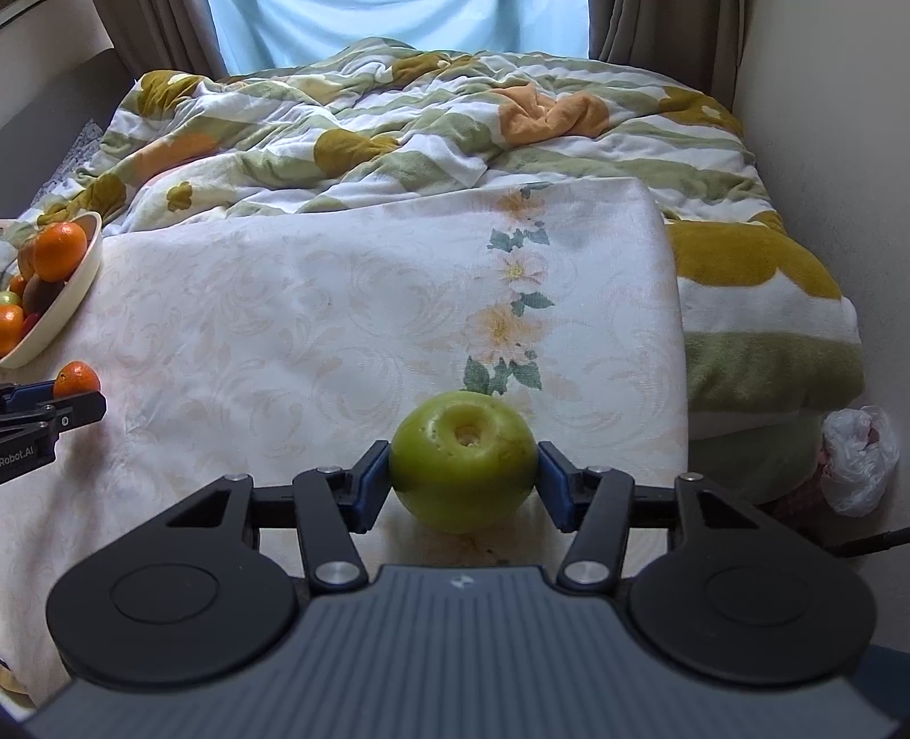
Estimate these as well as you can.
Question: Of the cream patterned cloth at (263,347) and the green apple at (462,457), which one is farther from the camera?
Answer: The cream patterned cloth.

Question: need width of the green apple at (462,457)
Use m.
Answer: 0.044 m.

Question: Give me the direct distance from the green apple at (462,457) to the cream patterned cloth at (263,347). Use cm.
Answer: 15.3 cm.

